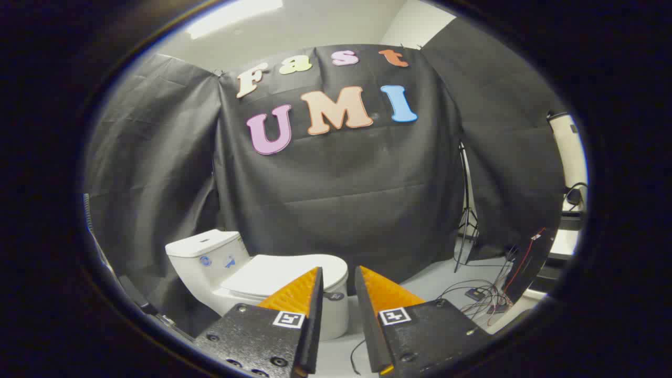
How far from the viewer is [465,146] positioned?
2.571 feet

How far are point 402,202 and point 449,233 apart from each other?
467mm

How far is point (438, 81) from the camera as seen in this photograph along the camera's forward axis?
2.438 feet

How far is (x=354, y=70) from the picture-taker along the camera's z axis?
804mm

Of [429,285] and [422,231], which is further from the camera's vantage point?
[422,231]

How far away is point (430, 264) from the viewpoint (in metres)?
0.832

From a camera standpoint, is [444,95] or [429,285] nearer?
[429,285]

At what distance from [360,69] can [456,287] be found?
59.20 inches

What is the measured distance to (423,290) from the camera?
57.0 cm

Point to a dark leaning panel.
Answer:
(530, 262)

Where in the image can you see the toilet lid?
(273,273)

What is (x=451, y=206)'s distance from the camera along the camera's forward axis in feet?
2.807

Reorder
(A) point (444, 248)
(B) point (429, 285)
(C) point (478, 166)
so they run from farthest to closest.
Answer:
(A) point (444, 248), (C) point (478, 166), (B) point (429, 285)

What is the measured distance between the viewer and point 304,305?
0.279 ft

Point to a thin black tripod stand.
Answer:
(468, 219)

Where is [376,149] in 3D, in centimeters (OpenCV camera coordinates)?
(17.6, -24.3, 79.4)

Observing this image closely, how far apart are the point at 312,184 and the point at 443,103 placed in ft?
3.231

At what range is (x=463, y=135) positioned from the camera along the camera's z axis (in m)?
0.773

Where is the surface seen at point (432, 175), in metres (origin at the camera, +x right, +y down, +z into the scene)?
(0.466, -0.098, 0.769)

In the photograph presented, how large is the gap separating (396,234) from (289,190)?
596 mm
